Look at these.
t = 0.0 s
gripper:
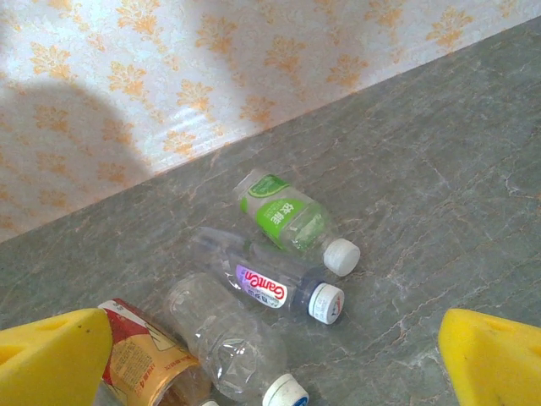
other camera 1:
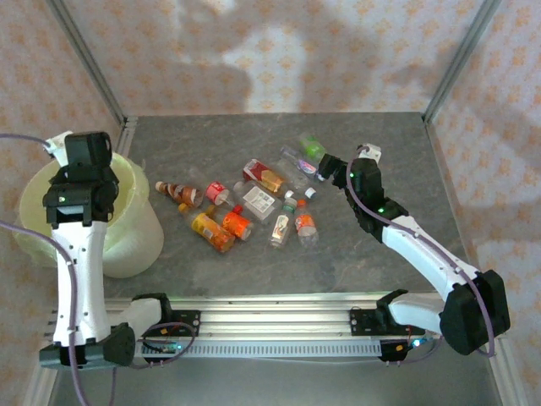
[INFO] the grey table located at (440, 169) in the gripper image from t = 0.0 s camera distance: 35.7cm
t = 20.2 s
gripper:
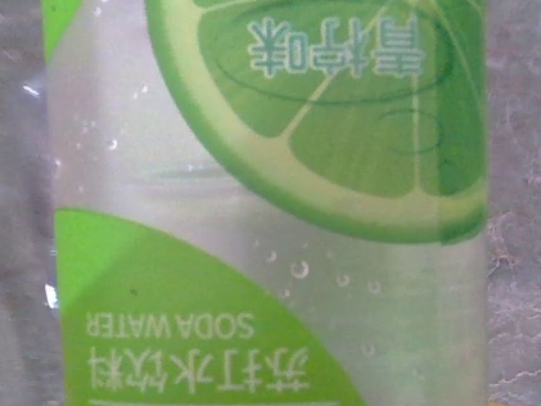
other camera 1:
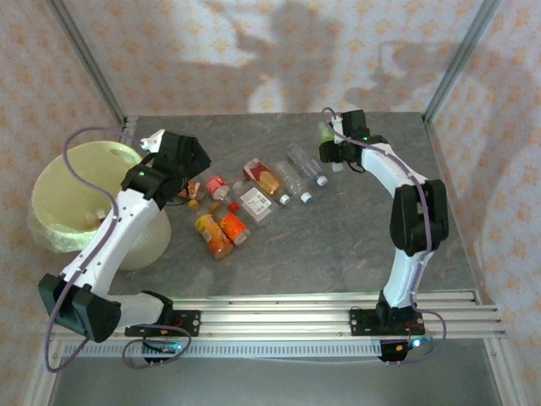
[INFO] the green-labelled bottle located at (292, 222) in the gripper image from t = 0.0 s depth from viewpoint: 32.5cm
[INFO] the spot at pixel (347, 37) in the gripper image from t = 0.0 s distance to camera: 44.0cm
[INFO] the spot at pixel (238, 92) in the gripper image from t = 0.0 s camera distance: 48.7cm
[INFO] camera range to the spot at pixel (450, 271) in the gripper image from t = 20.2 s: 5.8cm
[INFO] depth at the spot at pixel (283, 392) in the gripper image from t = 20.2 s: 5.3cm
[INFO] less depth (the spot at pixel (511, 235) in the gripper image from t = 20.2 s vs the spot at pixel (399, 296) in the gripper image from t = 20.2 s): the spot at pixel (399, 296) in the gripper image from t = 20.2 s
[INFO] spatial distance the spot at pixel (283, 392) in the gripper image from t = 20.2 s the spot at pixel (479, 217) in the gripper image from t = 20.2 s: 3.2cm
